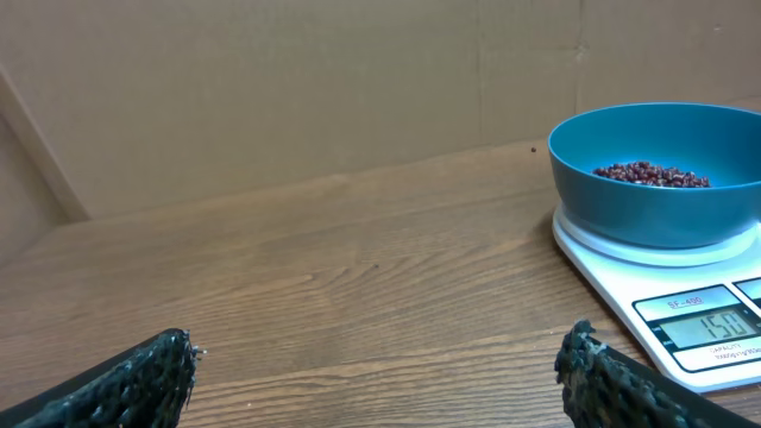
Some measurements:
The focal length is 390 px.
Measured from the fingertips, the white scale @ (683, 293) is 27.7 centimetres away.
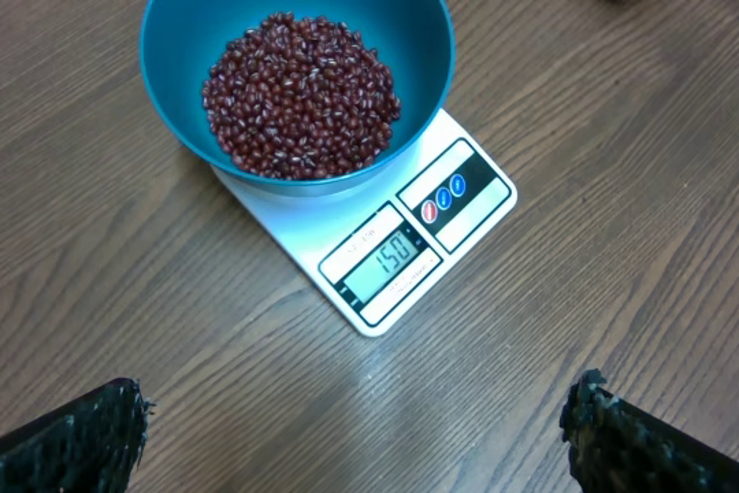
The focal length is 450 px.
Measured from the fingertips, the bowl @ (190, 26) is 25.9 centimetres away.
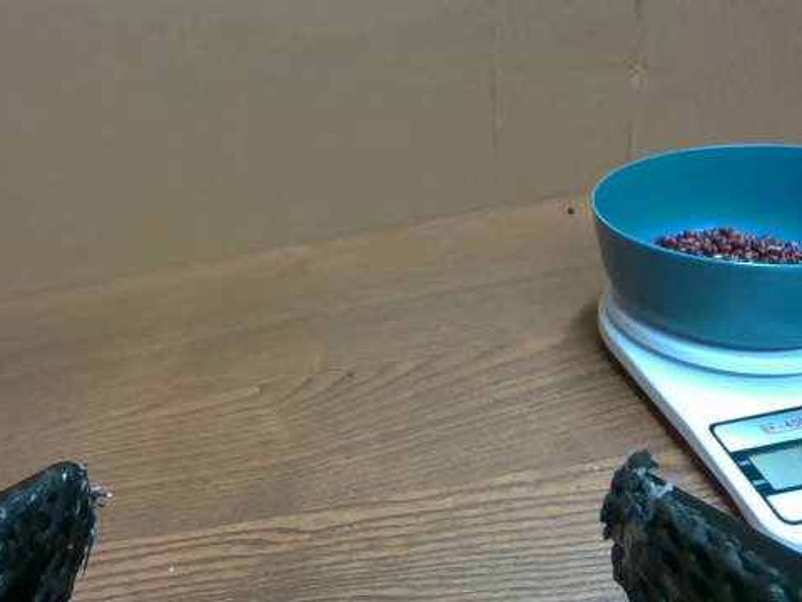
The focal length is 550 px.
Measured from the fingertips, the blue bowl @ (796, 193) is 39.5 centimetres away.
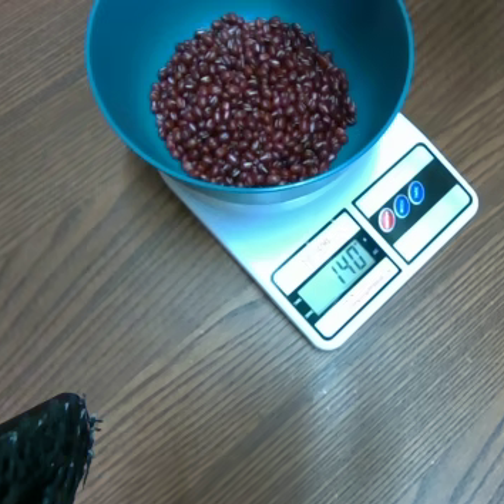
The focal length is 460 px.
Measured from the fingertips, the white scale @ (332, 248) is 20.6 centimetres away.
